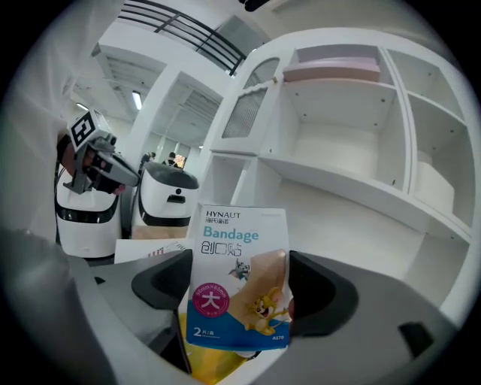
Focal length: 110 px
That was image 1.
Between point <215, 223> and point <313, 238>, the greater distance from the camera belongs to point <313, 238>.
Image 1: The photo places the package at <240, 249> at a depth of 8.3 centimeters.
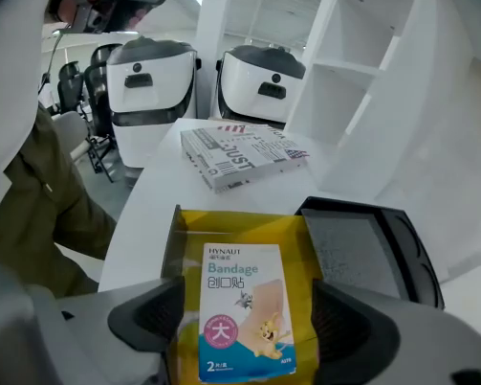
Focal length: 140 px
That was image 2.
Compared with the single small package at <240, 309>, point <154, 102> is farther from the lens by 57.2 centimeters.
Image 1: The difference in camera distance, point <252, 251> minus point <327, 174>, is -15.3 centimeters.
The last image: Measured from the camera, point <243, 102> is 74.7 centimeters away.
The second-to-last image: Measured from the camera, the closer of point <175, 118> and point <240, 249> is point <240, 249>.
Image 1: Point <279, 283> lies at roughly 7.1 centimeters from the camera.
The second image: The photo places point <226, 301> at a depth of 11.2 centimeters.
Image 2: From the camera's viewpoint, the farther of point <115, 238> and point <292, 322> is point <115, 238>.
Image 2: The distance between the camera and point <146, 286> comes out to 5.8 centimeters.
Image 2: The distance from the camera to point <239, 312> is 10.6 centimeters.
